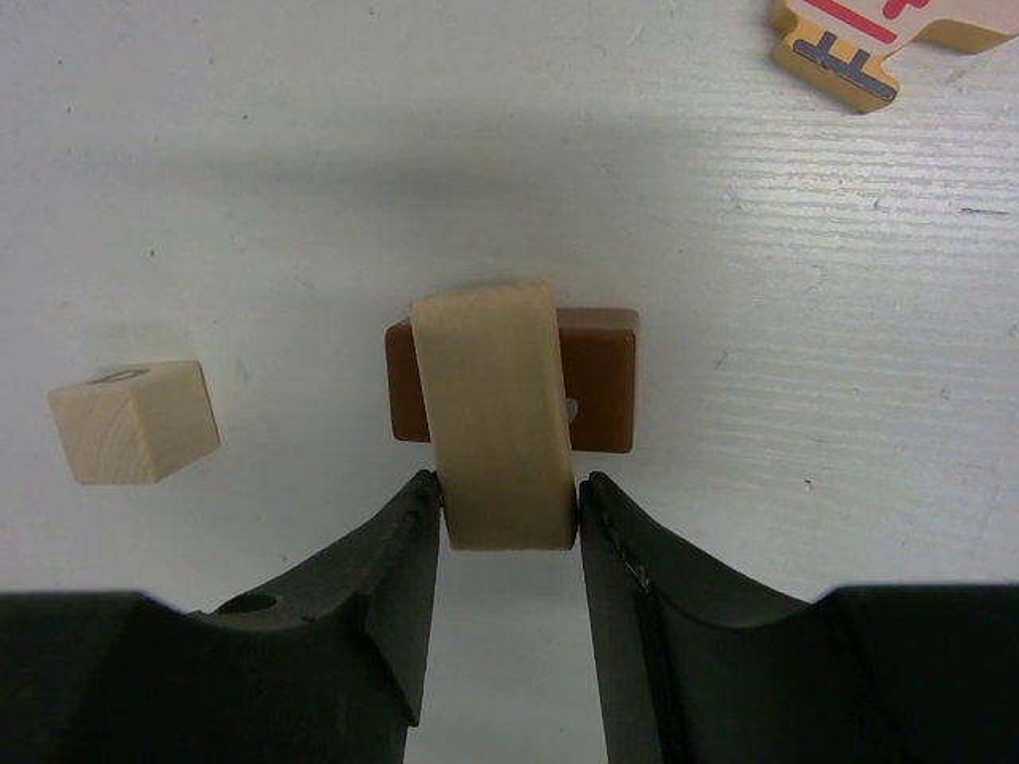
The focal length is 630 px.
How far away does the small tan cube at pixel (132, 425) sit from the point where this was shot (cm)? I'd say 17.5 centimeters.
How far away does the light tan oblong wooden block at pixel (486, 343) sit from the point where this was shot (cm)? I'd say 13.0 centimeters.
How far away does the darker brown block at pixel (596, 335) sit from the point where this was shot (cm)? I'd say 14.0 centimeters.
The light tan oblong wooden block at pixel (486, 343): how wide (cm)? Roughly 3.0 centimeters.
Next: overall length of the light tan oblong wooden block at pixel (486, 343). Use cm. Probably 5.9 centimeters.
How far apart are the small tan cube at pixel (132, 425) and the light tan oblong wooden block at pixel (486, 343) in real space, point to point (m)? The distance is about 0.113 meters.
